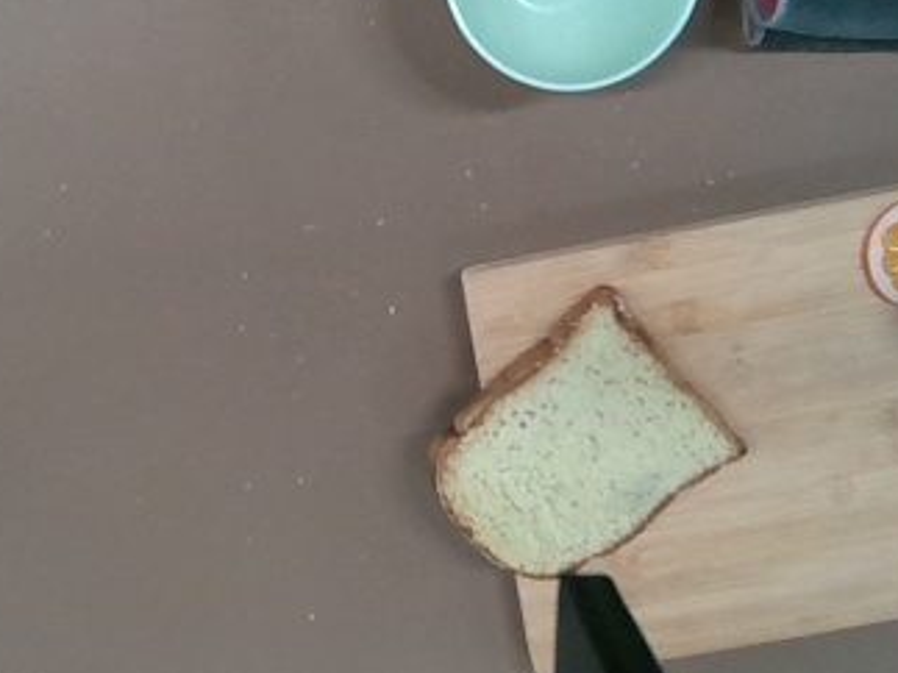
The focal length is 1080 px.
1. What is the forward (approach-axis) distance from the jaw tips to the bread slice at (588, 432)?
~38.0 cm
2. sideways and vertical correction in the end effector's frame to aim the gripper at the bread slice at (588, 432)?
15.2 cm right / 10.1 cm down
